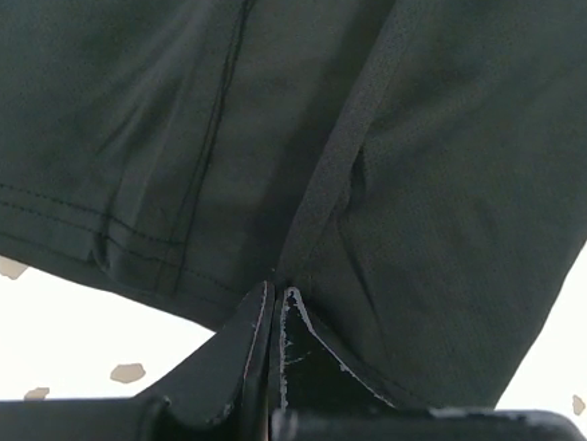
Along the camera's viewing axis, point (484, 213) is 168mm out.
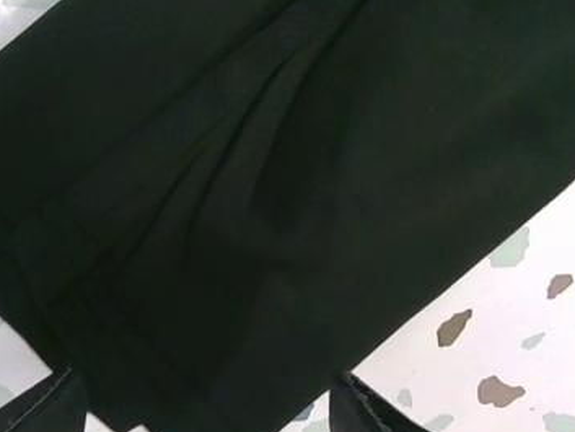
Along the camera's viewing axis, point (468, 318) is 211mm out.
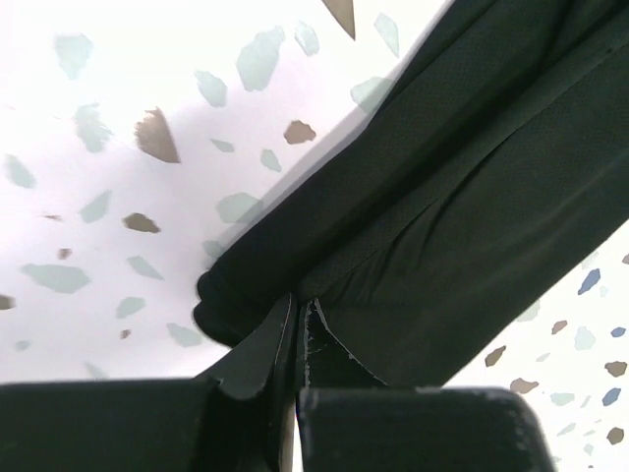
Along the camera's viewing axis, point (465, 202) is 160mm out.
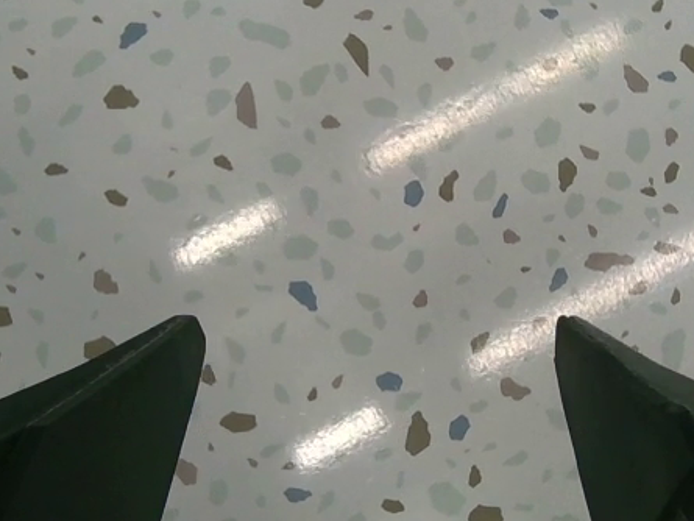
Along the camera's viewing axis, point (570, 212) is 363mm out.
